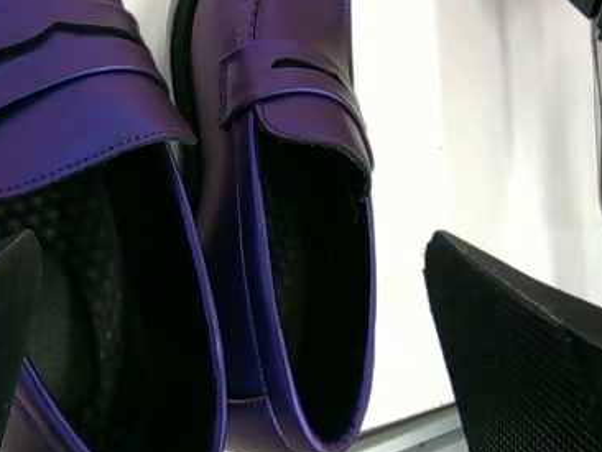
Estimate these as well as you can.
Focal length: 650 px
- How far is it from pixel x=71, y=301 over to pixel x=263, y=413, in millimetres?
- approx 84 millimetres
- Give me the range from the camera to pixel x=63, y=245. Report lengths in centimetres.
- About 24.5 centimetres from the camera.
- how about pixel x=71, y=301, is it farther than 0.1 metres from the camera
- Yes
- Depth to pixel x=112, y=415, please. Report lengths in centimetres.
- 24.8 centimetres from the camera.
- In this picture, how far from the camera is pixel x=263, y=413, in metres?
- Around 0.238 metres.
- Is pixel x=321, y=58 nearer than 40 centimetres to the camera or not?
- Yes
